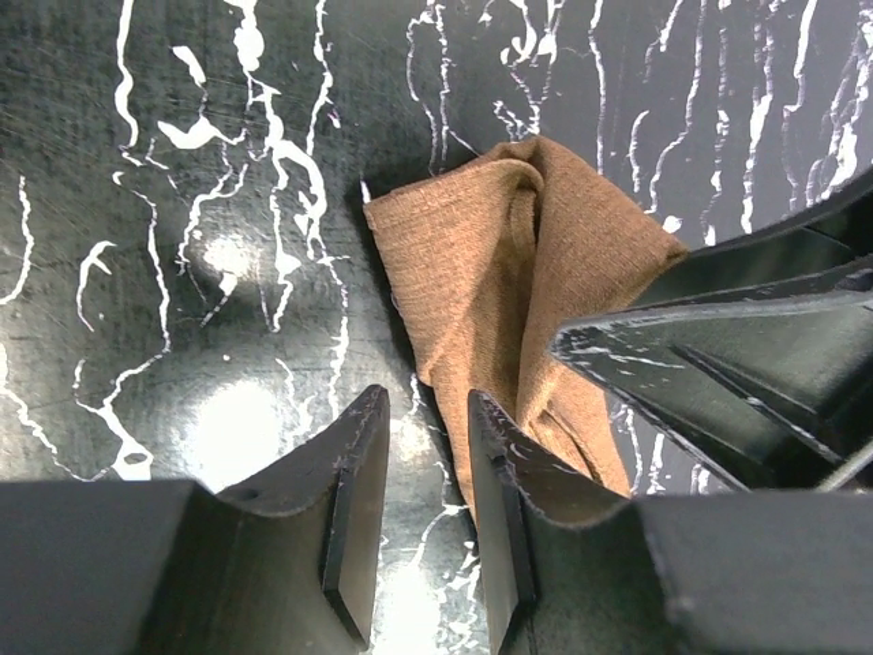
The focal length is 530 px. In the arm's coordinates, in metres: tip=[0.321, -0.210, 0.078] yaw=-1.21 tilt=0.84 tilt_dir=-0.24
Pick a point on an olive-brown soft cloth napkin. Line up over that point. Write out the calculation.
Olive-brown soft cloth napkin: pixel (520, 242)
Going straight down, the gripper lands at: (337, 350)
Error right in the image ~ 0.068 m
Error up in the image ~ 0.043 m
Image right, in the arm's axes = (cos(yaw), sin(yaw)) = (cos(-1.21), sin(-1.21)) = (0.353, -0.936)
Image up, in the arm's axes = (-sin(yaw), cos(yaw)) = (0.936, 0.353)
Move = error right * image right + error up * image up = 0.068 * (0.353, -0.936) + 0.043 * (0.936, 0.353) = (0.064, -0.048) m
Goal = tip + move = (0.321, -0.210) + (0.064, -0.048) = (0.385, -0.258) m
Distance to move = sqrt(0.064**2 + (-0.048)**2) = 0.080 m
Lined up to begin with (within 0.02 m)? 0.080 >= 0.02, so no
